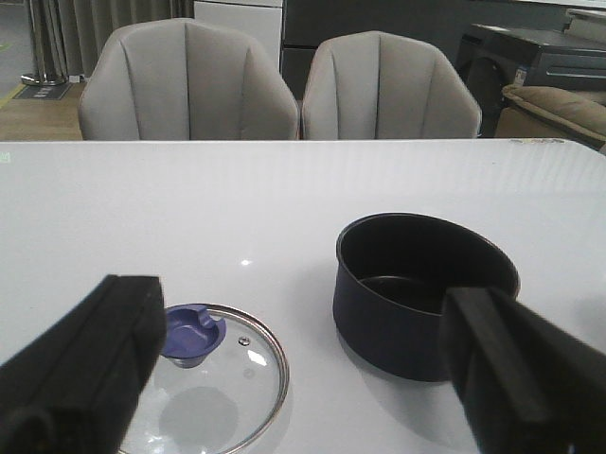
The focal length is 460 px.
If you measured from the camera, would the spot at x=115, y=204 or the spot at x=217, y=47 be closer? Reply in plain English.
The spot at x=115, y=204, I think.
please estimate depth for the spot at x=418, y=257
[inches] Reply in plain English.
It's about 21.1 inches away.
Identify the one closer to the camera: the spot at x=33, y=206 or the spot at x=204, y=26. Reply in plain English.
The spot at x=33, y=206 is in front.
